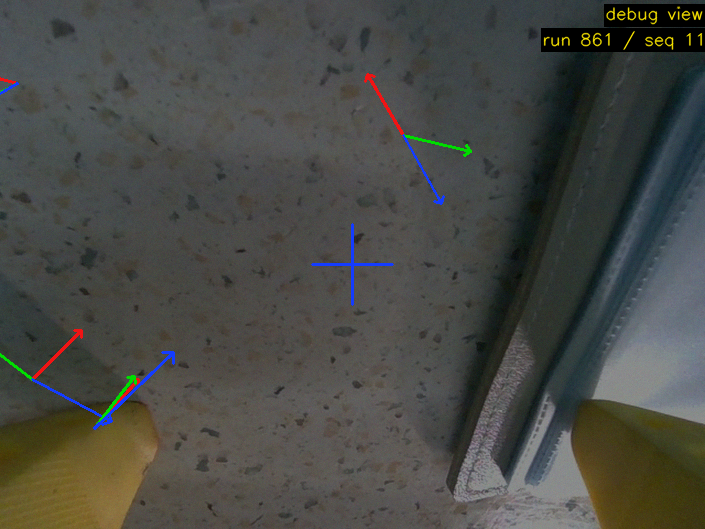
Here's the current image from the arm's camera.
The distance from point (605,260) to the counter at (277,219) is 58 mm.
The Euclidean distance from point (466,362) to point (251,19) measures 75 mm.
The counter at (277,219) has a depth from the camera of 74 mm.
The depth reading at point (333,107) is 67 mm.
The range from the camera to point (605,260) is 75 mm.
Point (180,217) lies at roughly 72 mm from the camera.
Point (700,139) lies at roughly 65 mm from the camera.
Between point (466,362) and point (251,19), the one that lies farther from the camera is point (466,362).
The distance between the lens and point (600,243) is 74 mm.
